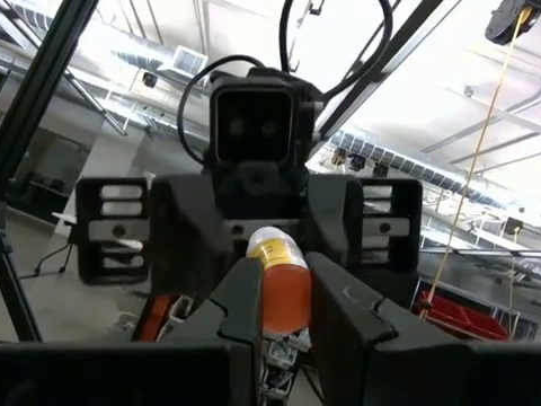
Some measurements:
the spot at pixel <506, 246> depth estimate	4.53 m
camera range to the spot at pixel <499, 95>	3.15 m
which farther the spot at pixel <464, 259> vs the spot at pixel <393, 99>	the spot at pixel <464, 259>
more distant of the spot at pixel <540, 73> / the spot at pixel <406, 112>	the spot at pixel <406, 112>
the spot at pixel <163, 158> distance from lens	4.94 m
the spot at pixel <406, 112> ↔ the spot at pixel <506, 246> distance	2.26 m
